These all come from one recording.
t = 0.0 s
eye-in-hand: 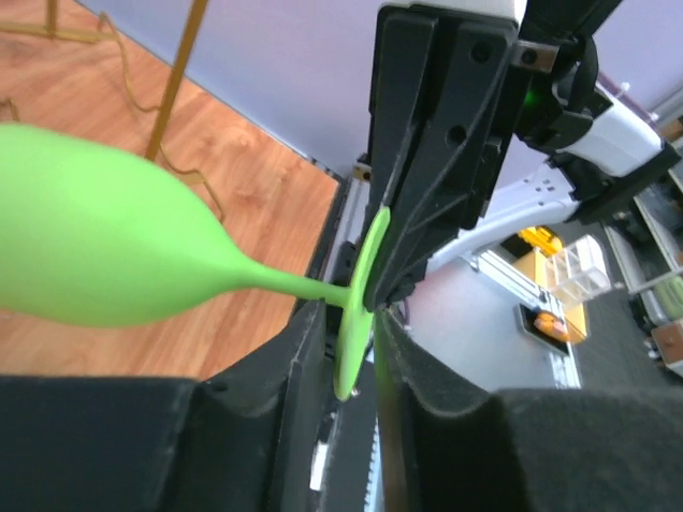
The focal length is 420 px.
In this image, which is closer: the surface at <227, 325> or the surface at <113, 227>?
The surface at <113, 227>.
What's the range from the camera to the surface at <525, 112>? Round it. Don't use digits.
Twenty-nine centimetres.
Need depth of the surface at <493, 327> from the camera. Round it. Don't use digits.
Seventy-six centimetres.
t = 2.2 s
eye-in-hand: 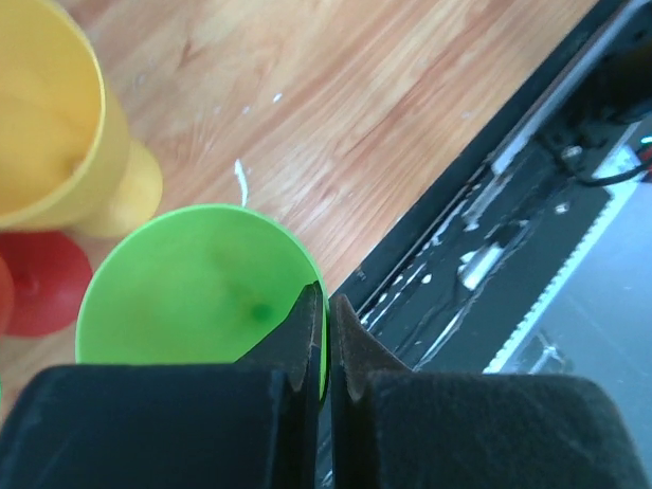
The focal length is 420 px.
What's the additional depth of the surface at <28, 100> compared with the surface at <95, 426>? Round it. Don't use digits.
Seventeen centimetres.
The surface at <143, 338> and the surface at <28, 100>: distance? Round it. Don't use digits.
Fourteen centimetres.
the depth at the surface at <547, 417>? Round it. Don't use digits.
Three centimetres.
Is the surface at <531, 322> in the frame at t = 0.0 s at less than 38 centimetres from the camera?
No.
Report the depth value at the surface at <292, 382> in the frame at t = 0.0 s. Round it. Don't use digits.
Nine centimetres.
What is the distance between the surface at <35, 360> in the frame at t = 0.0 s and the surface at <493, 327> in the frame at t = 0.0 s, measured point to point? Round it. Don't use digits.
Sixty-seven centimetres.
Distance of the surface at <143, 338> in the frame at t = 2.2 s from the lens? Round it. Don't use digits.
Fifteen centimetres.
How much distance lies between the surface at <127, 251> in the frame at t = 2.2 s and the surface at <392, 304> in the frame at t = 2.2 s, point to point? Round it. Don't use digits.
Twenty-four centimetres.
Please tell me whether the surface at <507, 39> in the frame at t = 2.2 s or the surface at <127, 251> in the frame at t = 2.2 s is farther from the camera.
The surface at <507, 39> in the frame at t = 2.2 s.
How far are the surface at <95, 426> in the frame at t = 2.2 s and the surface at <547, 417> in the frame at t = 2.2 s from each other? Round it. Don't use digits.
Four centimetres.
